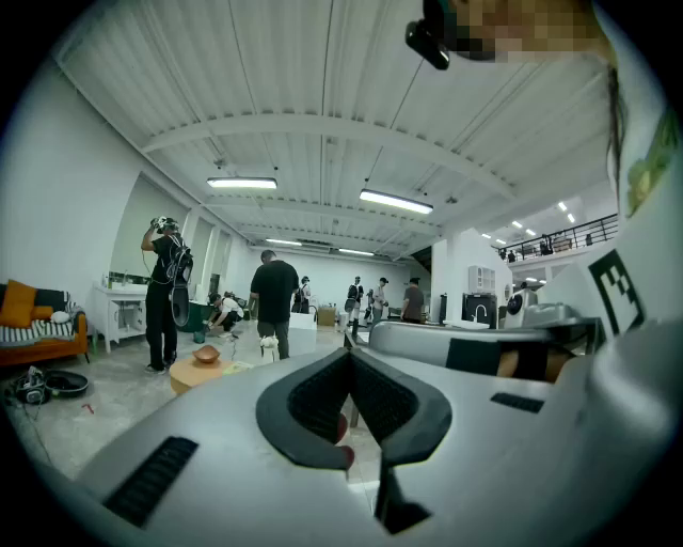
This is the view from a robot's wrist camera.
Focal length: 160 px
**Tell me the distance from the camera to the surface at 226,265.**
From where the picture was taken, the surface at 226,265 is about 4.16 m away.

**Distance from camera: which is greater, the surface at 360,204 or the surface at 250,361?**
Between the surface at 360,204 and the surface at 250,361, the one lying at greater depth is the surface at 360,204.

**What's farther from the viewpoint: the surface at 289,215 or the surface at 197,322?**
Ranking the surface at 289,215 and the surface at 197,322 by depth, the farther comes out as the surface at 289,215.

**the depth at the surface at 431,250?**
Seen from the camera, the surface at 431,250 lies at a depth of 4.00 m.

**From the camera's point of view, is the surface at 410,169 more than 1 m away?**
yep

**Length of the straight line joining the surface at 431,250 and the surface at 410,169?**
Taking depth into account, the surface at 431,250 and the surface at 410,169 are 2.70 m apart.

